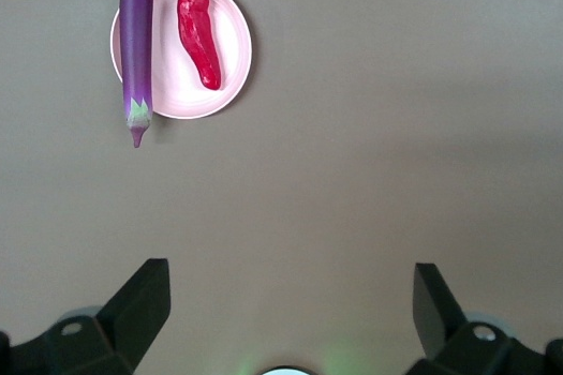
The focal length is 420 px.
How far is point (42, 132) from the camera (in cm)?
62.5
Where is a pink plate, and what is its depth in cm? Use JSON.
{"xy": [180, 95], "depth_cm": 60.6}
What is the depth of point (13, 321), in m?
0.693
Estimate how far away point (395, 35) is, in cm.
59.5
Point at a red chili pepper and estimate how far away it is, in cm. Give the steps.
Location: (192, 2)
Opposite edges: (178, 26), (210, 23)
Span in the image = sqrt((210 - 178)^2 + (26 - 23)^2) = 32 px
Physical span: about 4.2 cm
Depth = focal length * physical span / span in the image = 420 * 4.2 / 32 = 55.1 cm
